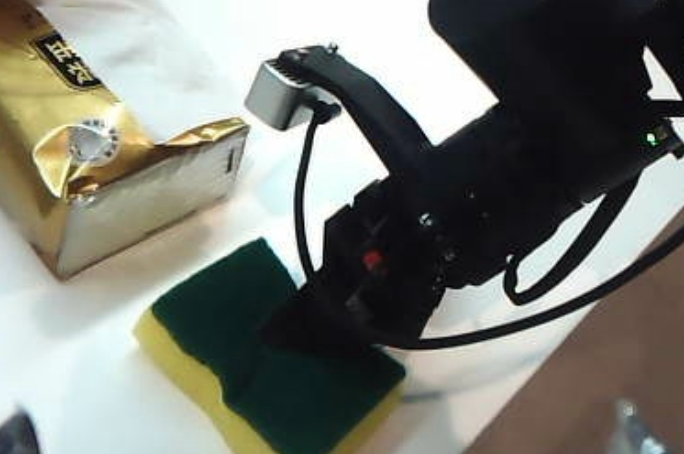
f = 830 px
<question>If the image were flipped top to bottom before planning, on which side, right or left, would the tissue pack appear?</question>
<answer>left</answer>
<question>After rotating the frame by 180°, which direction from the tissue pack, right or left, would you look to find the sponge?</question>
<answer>left</answer>
